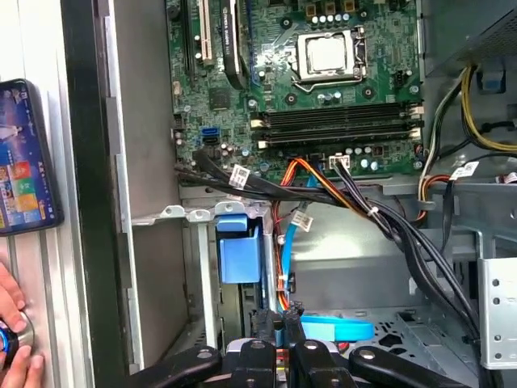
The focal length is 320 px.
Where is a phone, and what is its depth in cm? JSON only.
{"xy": [29, 201], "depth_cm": 35.3}
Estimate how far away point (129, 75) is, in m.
0.236
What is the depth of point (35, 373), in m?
0.360
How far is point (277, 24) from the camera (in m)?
0.314
